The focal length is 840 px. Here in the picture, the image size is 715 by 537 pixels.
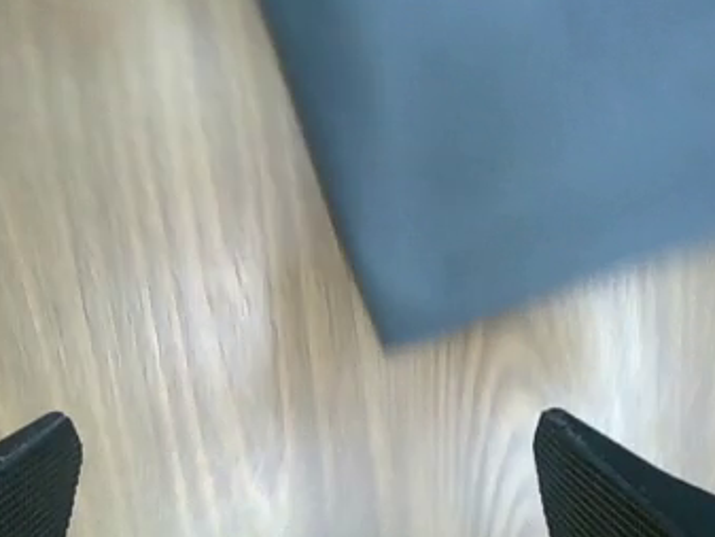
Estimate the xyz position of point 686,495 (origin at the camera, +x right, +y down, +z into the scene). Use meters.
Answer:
(0.040, 0.028, 0.101)

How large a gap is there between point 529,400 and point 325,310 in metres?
0.064

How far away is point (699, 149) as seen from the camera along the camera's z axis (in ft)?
0.753

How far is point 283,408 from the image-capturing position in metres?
0.243

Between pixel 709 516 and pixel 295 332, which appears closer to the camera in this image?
pixel 709 516

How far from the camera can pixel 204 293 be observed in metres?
0.241

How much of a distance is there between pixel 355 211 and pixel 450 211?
27 millimetres

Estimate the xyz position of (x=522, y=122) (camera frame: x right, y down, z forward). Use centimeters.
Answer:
(4.5, -4.0, 23.1)

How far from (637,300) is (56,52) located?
17.8 cm

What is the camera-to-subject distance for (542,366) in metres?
0.238

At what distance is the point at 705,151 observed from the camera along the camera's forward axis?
0.753 ft

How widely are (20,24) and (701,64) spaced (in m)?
0.188

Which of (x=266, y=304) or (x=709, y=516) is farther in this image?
(x=266, y=304)

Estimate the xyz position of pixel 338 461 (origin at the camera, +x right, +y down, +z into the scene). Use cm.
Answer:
(-0.6, 5.7, 24.4)

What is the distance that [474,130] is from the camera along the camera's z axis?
232 mm

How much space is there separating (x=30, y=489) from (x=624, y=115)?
0.178 metres

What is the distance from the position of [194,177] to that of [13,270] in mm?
61

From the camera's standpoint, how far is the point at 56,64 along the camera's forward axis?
23.7 cm

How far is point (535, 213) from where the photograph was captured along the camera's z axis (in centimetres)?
23.4

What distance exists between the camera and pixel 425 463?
24.2 cm

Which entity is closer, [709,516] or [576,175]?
[709,516]
